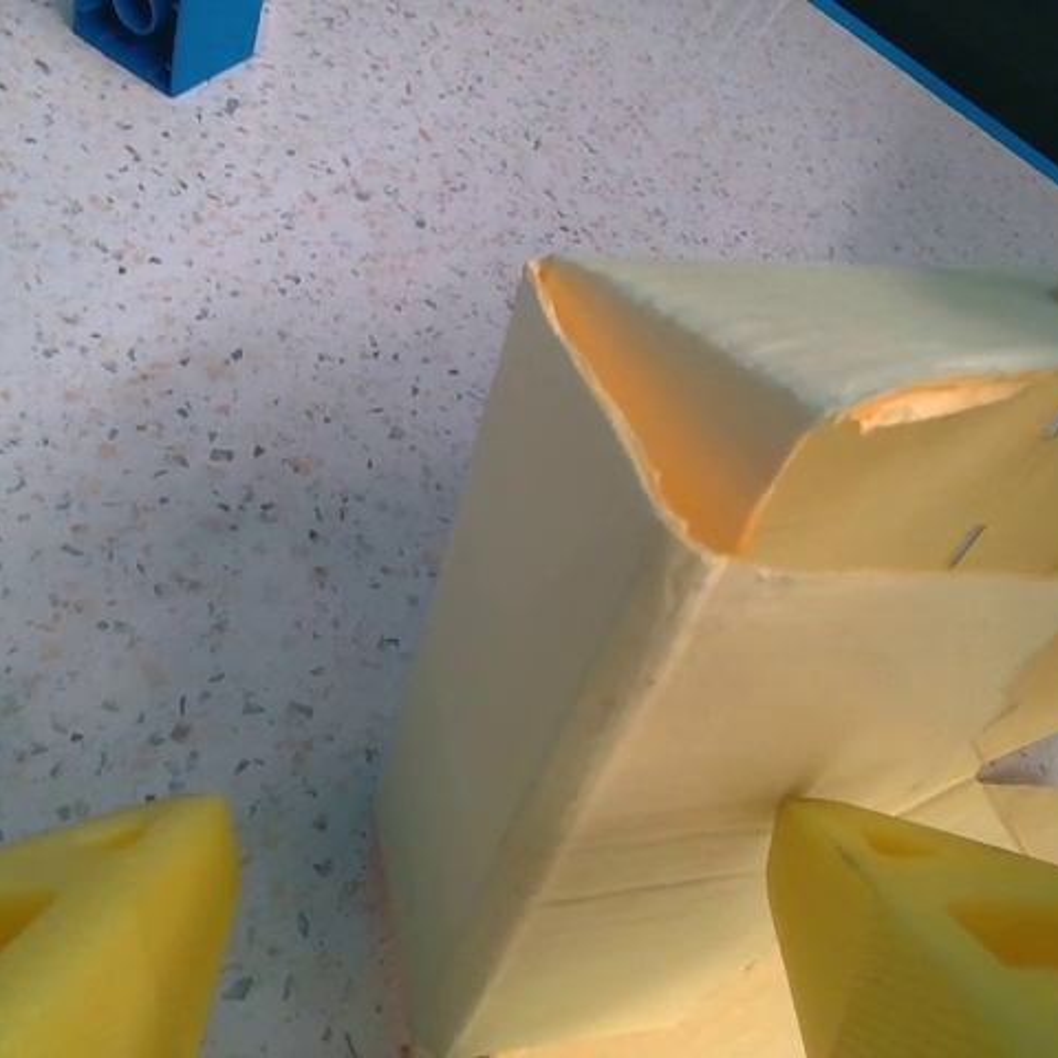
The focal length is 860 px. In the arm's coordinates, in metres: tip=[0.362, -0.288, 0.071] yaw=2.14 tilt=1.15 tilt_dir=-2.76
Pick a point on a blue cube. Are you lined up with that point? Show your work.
Blue cube: pixel (173, 42)
Where the gripper would land if it went straight down: (500, 843)
Offset right in the image ≈ -0.077 m
Offset up in the image ≈ 0.206 m
Image right, in the arm's axes = (cos(yaw), sin(yaw)) = (cos(2.14), sin(2.14)) = (-0.539, 0.842)
Image up, in the arm's axes = (-sin(yaw), cos(yaw)) = (-0.842, -0.539)
Move = offset right × image right + offset up × image up = -0.077 × (-0.539, 0.842) + 0.206 × (-0.842, -0.539) = (-0.132, -0.176) m
New position = tip + move = (0.362, -0.288) + (-0.132, -0.176) = (0.230, -0.464) m
Length of the move = √((-0.132)² + (-0.176)²) = 0.220 m
Lined up (within 0.02 m)? 0.220 ≥ 0.02, so no
